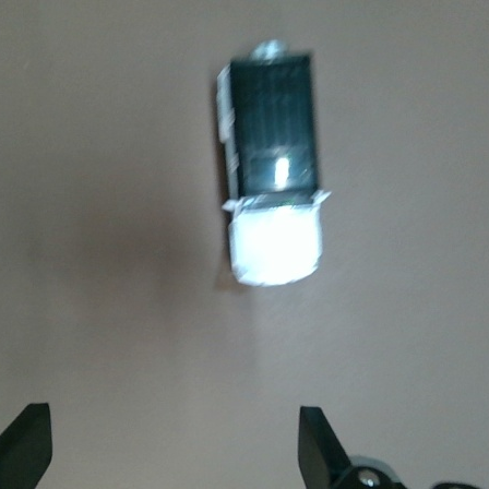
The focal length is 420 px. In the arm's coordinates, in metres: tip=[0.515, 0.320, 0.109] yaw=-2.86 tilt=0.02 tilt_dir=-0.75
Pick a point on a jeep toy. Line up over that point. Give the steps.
Jeep toy: at (276, 180)
Going straight down, the gripper lands at: (190, 337)
Error right in the image ≈ 0.050 m
Error up in the image ≈ 0.096 m
Image right, in the arm's axes = (cos(yaw), sin(yaw)) = (cos(-2.86), sin(-2.86)) = (-0.961, -0.278)
Image up, in the arm's axes = (-sin(yaw), cos(yaw)) = (0.278, -0.961)
Move = error right × image right + error up × image up = 0.050 × (-0.961, -0.278) + 0.096 × (0.278, -0.961) = (-0.021, -0.106) m
New position = tip + move = (0.515, 0.320) + (-0.021, -0.106) = (0.494, 0.214) m
Distance to move = √((-0.021)² + (-0.106)²) = 0.108 m
Already lined up (within 0.02 m)? 0.108 ≥ 0.02, so no
